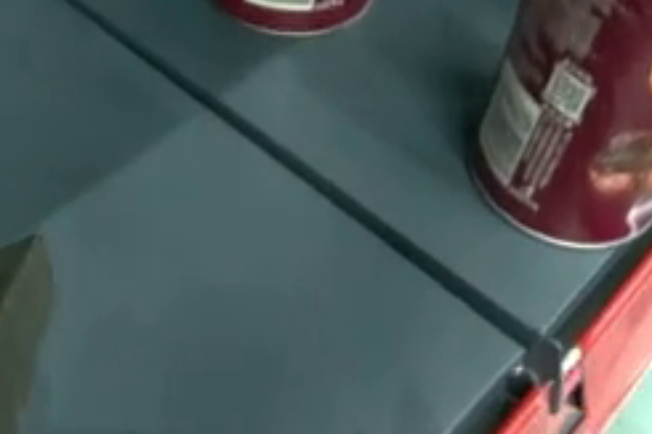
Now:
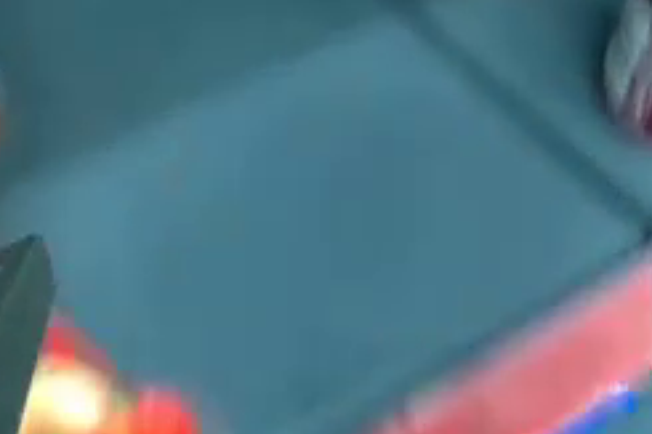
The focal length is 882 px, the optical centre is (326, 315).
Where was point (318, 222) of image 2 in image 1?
[157, 403]
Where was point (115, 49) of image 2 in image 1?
out of view
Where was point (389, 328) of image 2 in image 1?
out of view
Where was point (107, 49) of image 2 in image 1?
out of view
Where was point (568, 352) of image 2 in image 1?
out of view
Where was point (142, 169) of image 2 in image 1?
out of view
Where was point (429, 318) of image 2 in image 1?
out of view
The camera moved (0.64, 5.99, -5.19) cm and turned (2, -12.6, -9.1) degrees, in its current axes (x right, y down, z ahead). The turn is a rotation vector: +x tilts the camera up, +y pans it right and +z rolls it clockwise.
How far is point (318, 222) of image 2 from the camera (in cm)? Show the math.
In image 1: (157, 403)
Lens distortion: small
With the camera's turn undone = (157, 403) rotated by (-2, 12.6, 9.1) degrees = (338, 420)
Disparity in y = 420 − 222 = 198 px
Pixels from centre = 420 − 315 = 105 px
Depth = (focal length × move down − pixels from centre × move ahead) / disparity = (882 × 5.99 − 105 × (-5.19)) / 198 = (5283.18 − (-544.95)) / 198 = 5828.13 / 198 = 29.4 cm
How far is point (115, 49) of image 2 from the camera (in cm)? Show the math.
In image 1: out of view, so can't triangulate
Estimated depth ≈ 34.0 cm
